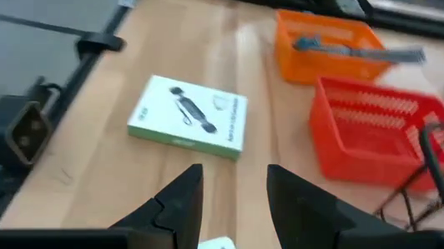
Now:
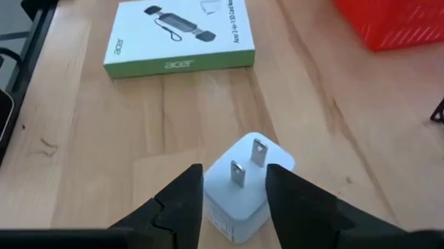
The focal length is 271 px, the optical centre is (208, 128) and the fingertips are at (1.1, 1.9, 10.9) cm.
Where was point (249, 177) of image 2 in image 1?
out of view
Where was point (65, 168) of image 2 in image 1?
[75, 198]
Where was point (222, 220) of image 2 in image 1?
out of view
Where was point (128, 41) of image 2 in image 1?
[152, 112]
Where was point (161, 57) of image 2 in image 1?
[172, 134]
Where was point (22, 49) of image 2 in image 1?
[65, 83]
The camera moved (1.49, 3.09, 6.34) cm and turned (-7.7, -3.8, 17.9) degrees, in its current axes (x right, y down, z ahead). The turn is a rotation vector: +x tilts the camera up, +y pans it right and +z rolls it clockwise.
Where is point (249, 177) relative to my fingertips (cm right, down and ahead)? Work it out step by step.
Same point in image 1: out of view, so can't triangulate
Estimated depth ≈ 11.6 cm
Right of the camera = (x - centre x) * depth / focal length = (249 - 208) * 11.6 / 271 = 1.8 cm
Down from the camera = (y - centre y) * depth / focal length = (177 - 128) * 11.6 / 271 = 2.1 cm
From the fingertips = (right, down, depth) - fingertips = (1.8, 2.1, 11.6) - (1.1, 1.9, 10.9) = (0.7, 0.2, 0.7) cm
Would the fingertips close on that exact spot? maybe
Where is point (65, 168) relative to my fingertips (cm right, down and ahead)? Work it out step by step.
Same point in image 1: (75, 198)
Lens distortion: small
With the camera's turn undone = (75, 198) rotated by (7.7, 3.8, -17.9) degrees = (121, 192)
Shift in x = 121 - 65 = 56 px
Pixels from centre = 121 - 208 = -87 px
Depth = (focal length * move right - pixels from centre * move ahead) / shift = (271 * 1.49 - (-87) * 6.34) / 56 = (403.79 - (-551.58)) / 56 = 955.37 / 56 = 17.1 cm
Right of the camera = (x - centre x) * depth / focal length = (65 - 208) * 17.1 / 271 = -9.0 cm
Down from the camera = (y - centre y) * depth / focal length = (168 - 128) * 17.1 / 271 = 2.5 cm
From the fingertips = (right, down, depth) - fingertips = (-9.0, 2.5, 17.1) - (1.1, 1.9, 10.9) = (-10.1, 0.6, 6.2) cm
Would the fingertips close on that exact spot? no
